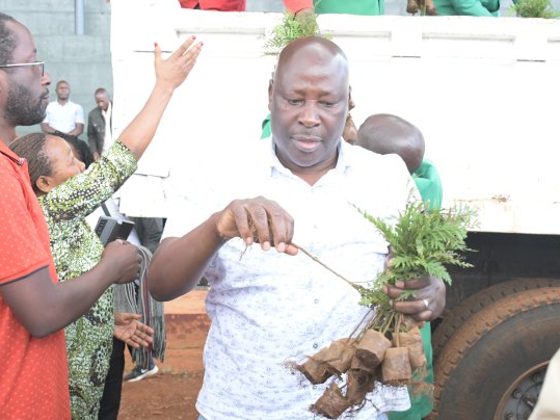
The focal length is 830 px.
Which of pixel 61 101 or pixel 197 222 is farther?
pixel 61 101

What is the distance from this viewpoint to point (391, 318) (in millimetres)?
2441

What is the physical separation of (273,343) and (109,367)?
1743mm

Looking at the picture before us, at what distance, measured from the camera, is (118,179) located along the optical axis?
127 inches

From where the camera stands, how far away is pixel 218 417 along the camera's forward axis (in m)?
2.46

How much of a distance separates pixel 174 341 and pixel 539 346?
4.18 meters

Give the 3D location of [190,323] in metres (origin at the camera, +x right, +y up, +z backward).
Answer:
(-0.82, -1.05, -7.66)

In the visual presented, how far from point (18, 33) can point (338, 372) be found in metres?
1.52

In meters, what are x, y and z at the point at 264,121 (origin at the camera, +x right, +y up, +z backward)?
(-0.07, 0.39, -3.70)

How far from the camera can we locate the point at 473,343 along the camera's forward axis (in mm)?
4120

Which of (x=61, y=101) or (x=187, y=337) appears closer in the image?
(x=187, y=337)

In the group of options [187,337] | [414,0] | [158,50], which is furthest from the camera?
[187,337]

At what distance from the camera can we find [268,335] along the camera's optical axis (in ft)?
7.95

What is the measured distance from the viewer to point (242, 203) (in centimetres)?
219

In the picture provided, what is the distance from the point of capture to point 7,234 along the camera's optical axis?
7.86 ft

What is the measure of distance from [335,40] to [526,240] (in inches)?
56.6

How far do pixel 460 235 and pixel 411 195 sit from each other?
36cm

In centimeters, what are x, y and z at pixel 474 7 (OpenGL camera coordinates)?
(124, 129, -538)

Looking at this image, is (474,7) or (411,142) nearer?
(411,142)

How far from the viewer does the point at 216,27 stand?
4.07m

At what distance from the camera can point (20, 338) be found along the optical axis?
2.55 metres

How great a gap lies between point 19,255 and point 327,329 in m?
0.93

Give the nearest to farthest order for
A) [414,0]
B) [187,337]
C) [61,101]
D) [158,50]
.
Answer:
[158,50], [414,0], [187,337], [61,101]
